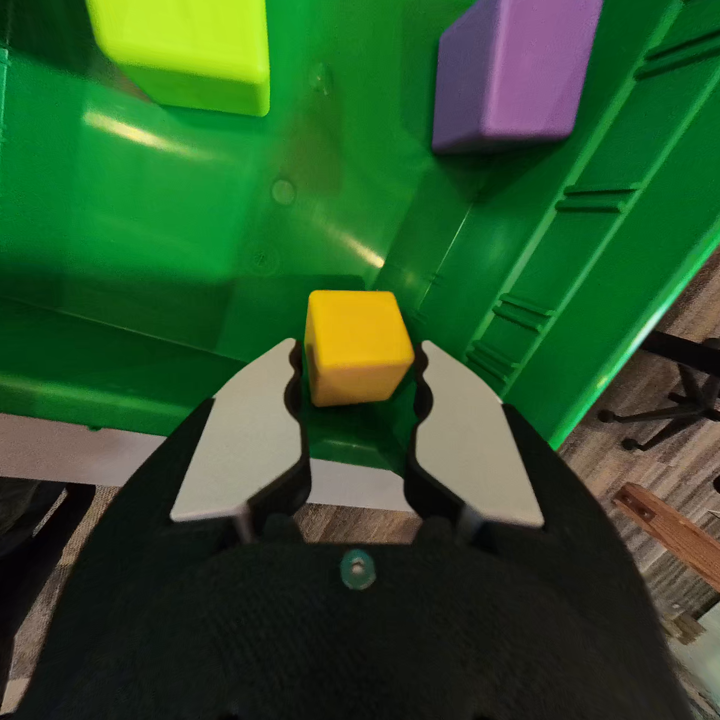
Q1. Point [345, 440] is how far from the camera? No need to be exact.
A1. 15 centimetres

Q2. Is point [627, 238] farther from the camera than point [705, 603], or is it the other way around?
A2. point [705, 603]

Q3. Where along the depth axis is point [8, 59], counting from the camera? No need to be exact.
A3. 10 centimetres

